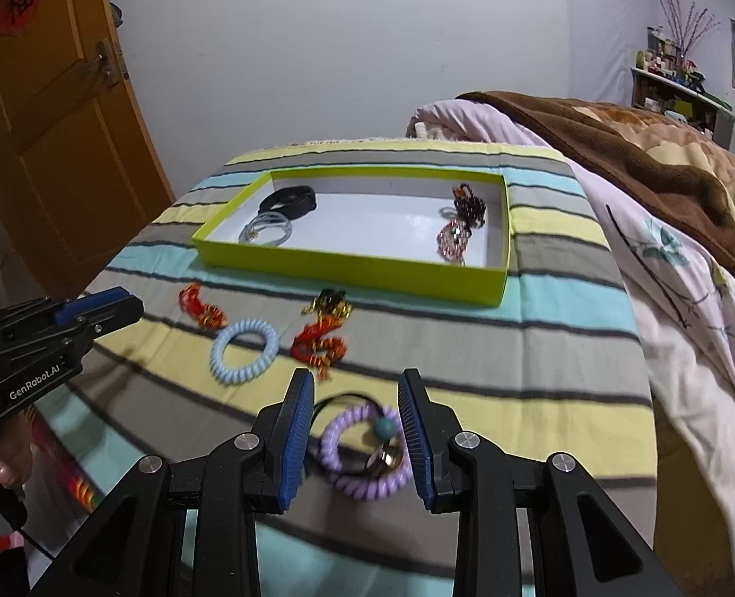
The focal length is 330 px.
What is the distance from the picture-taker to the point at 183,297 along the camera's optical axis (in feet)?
0.858

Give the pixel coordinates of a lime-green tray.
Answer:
(356, 268)

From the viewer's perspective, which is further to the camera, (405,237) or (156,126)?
(156,126)

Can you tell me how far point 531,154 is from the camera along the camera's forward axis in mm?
394

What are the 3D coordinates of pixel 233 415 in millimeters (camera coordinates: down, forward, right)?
(72, 179, -82)

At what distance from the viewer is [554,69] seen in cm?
119.3

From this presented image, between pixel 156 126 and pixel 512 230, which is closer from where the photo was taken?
pixel 512 230

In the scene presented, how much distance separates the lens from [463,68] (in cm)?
115.5

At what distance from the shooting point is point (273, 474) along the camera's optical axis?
2.70 inches

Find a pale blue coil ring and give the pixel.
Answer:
[245,350]

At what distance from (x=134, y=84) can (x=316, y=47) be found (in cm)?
78.3

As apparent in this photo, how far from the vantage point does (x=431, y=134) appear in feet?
2.243

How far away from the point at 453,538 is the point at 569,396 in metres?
0.102

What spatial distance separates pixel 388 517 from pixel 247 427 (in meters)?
0.097

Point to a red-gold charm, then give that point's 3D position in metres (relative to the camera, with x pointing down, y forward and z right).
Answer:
[319,347], at (0.032, 0.207, -0.031)

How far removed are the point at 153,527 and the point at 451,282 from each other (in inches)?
8.03

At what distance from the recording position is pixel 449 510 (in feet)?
0.219

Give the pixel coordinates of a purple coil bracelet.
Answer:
[367, 450]

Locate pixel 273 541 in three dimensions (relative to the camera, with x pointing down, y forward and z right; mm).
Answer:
(120, 123, -45)

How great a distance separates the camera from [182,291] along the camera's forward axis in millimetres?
264

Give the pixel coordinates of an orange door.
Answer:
(54, 127)

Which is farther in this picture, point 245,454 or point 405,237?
point 405,237
